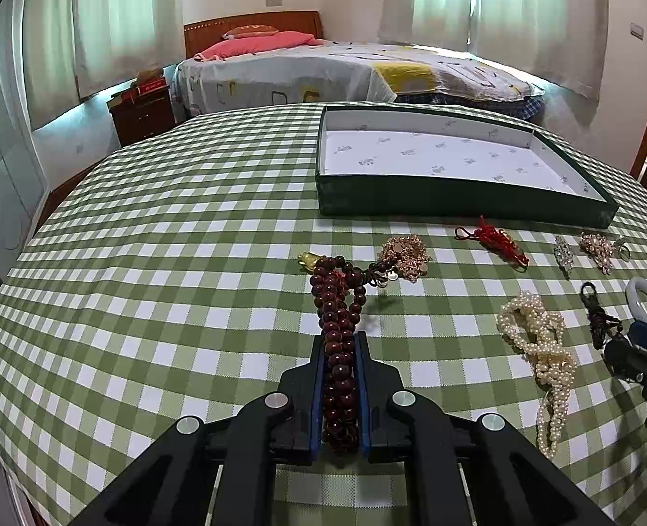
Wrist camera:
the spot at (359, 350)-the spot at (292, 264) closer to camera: The spot at (359, 350).
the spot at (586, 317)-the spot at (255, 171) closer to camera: The spot at (586, 317).
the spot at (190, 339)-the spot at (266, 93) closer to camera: The spot at (190, 339).
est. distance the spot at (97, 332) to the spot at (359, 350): 7 inches.
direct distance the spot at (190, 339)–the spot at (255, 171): 8 inches.
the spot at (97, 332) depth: 6 inches.
